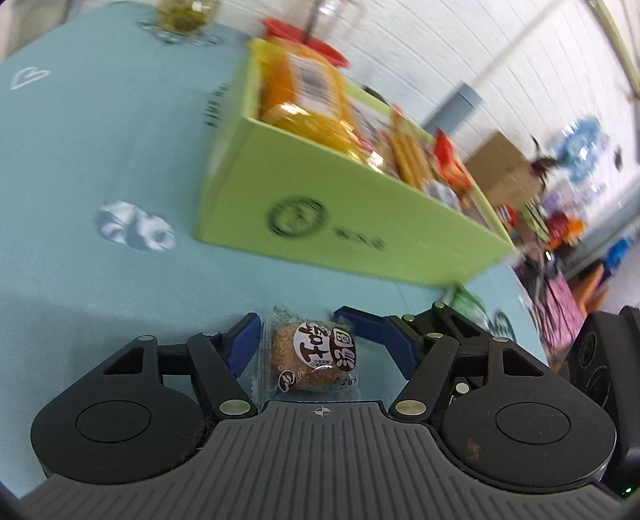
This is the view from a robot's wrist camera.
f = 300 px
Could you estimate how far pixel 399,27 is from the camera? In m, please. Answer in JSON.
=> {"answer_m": 0.523}
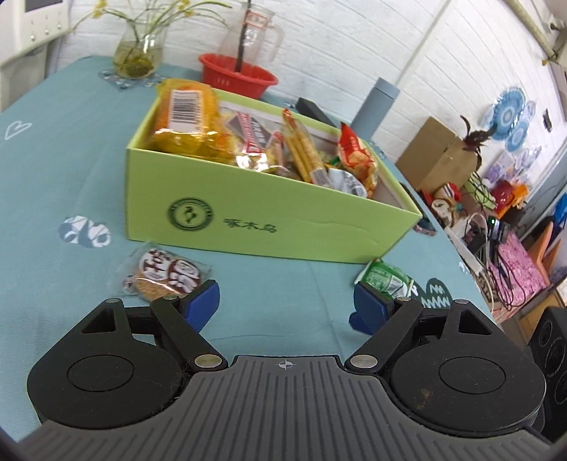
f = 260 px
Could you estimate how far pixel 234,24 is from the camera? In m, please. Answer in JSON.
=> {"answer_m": 0.438}
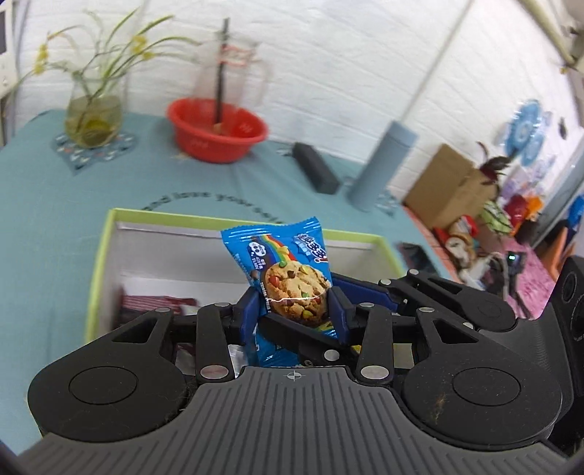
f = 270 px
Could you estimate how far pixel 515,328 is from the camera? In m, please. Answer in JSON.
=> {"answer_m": 0.123}
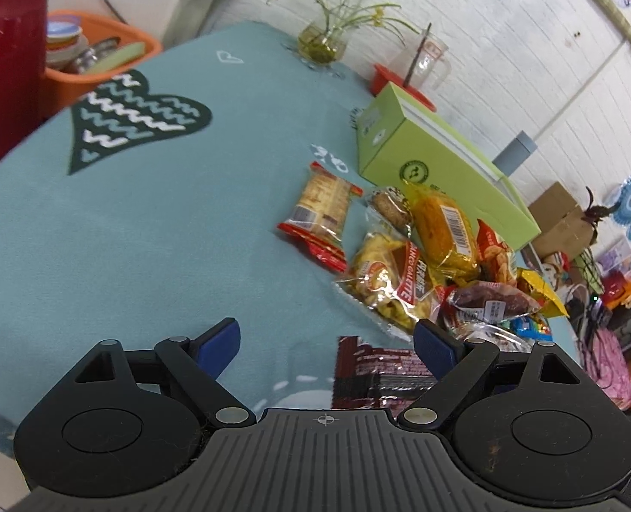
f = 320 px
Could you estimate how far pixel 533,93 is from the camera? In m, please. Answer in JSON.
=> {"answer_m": 0.695}
